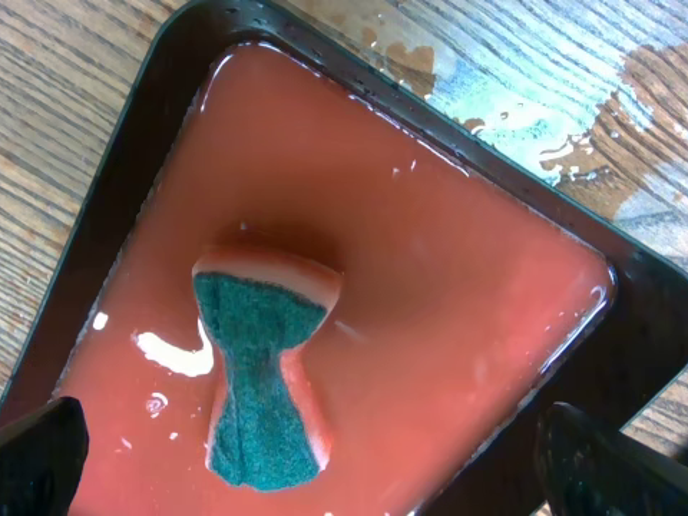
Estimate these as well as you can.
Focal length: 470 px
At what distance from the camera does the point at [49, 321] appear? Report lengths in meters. 0.193 meters.
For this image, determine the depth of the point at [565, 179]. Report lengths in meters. 0.176 meters.
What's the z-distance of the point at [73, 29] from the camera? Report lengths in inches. 6.2 inches.
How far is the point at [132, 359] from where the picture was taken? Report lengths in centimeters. 19.7 centimeters.
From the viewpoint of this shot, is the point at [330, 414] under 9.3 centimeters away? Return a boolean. False
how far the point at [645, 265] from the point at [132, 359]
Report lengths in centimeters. 21.3 centimeters.
